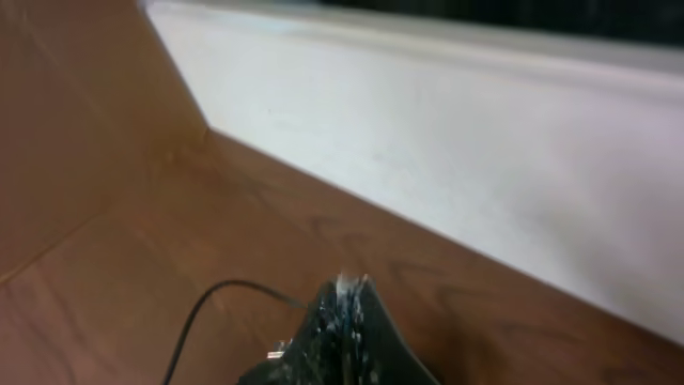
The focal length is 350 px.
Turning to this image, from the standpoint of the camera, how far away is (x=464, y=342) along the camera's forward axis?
0.533 meters

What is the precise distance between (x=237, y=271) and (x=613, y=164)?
24.95 inches

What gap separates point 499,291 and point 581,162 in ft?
0.887

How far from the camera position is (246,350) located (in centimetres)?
59.2

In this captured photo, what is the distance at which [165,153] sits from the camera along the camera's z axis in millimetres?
1006

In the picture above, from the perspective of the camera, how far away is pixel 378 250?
2.201 feet

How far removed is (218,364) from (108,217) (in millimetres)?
555

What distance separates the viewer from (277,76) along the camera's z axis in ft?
2.169

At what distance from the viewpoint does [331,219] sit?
74.5cm

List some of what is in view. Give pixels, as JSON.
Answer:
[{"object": "black cable", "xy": [195, 311]}]

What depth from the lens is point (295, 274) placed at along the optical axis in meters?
0.674

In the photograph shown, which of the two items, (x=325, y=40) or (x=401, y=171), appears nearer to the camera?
(x=325, y=40)

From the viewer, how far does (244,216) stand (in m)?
0.804

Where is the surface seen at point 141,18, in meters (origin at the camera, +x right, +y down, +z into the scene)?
(-0.477, -0.417, 0.831)

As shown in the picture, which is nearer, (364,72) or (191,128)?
(364,72)

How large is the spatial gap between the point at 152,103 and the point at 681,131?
40.62 inches

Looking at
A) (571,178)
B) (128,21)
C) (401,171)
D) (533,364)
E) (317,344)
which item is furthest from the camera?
(128,21)

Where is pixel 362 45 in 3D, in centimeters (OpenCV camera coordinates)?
(3.4, -20.4, 48.6)
